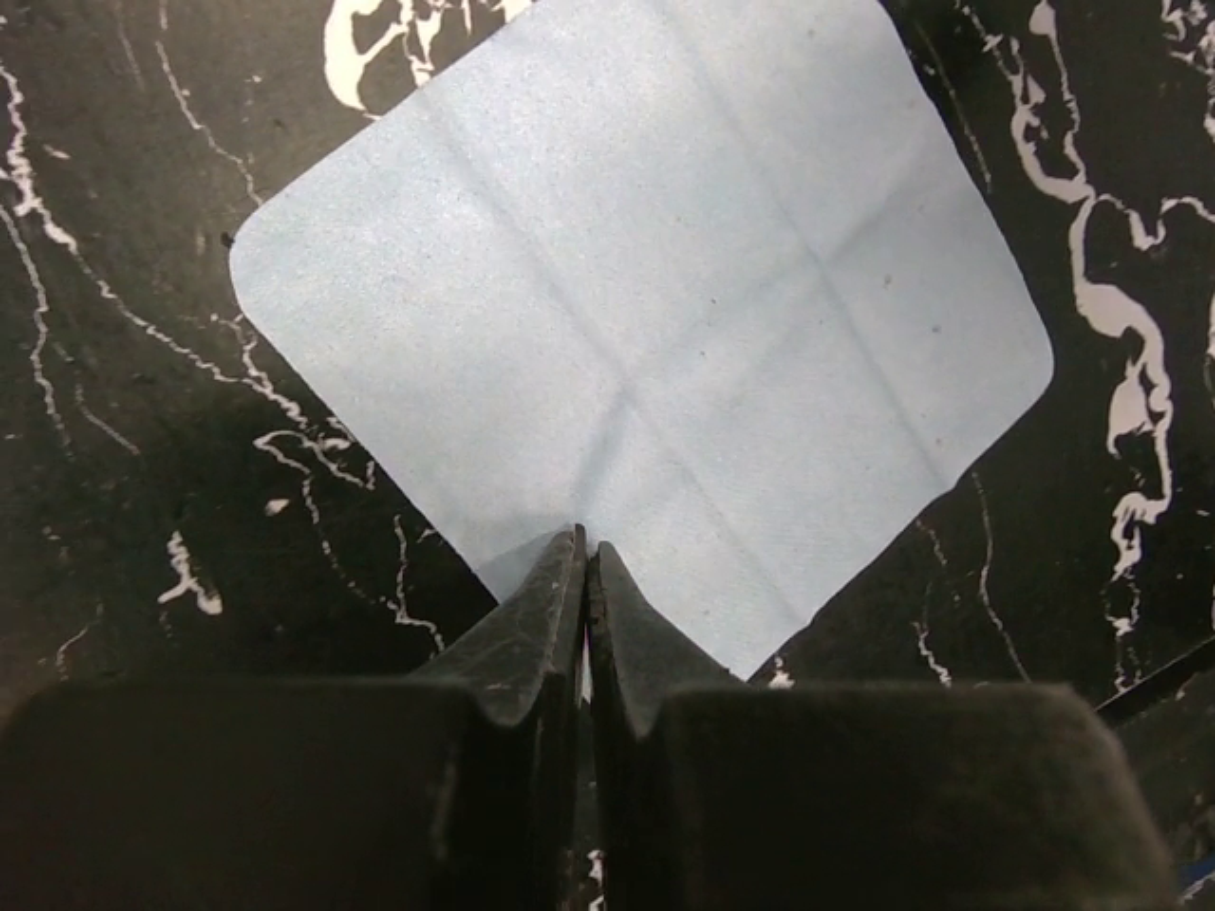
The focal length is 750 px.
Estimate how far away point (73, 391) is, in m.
0.121
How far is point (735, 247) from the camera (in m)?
0.152
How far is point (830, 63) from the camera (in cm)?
15.2
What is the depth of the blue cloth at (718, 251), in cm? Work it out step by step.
Physical size ≈ 13.8 cm
Opposite edges: (425, 513), (915, 76)
Apparent size = √((915 - 425)² + (513 - 76)²) = 657 px
Distance = focal length · physical size / apparent size = 750 · 13.8 / 657 = 15.8 cm
